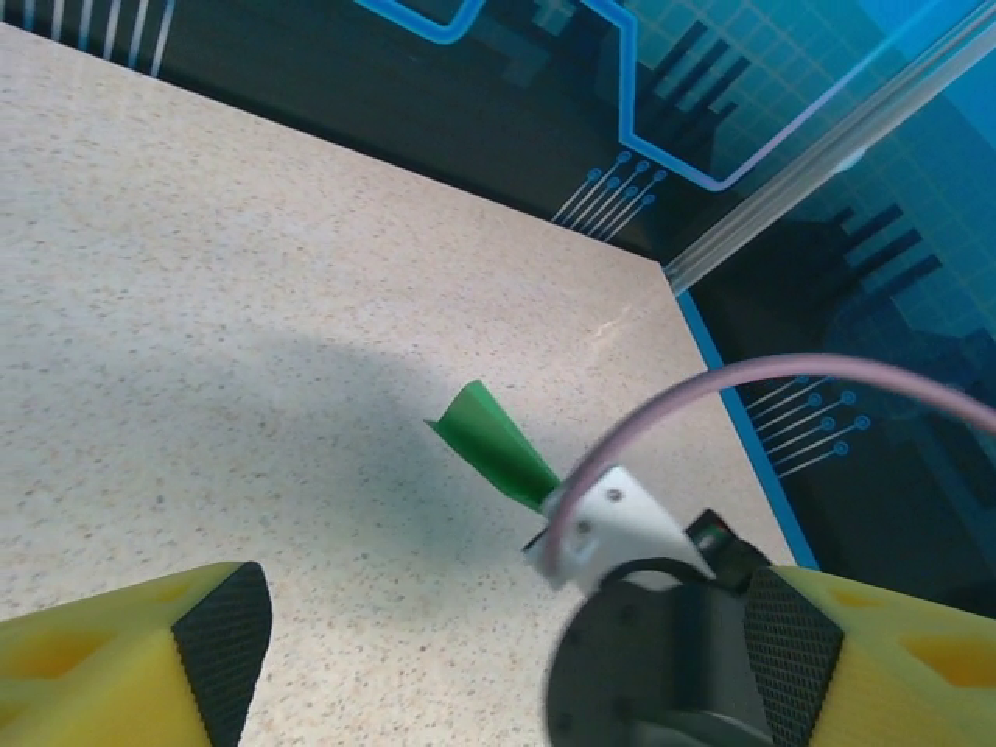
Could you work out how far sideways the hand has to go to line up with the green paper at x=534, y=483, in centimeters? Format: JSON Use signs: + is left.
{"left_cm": -1.7}
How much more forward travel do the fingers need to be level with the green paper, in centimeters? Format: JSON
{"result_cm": 23.3}
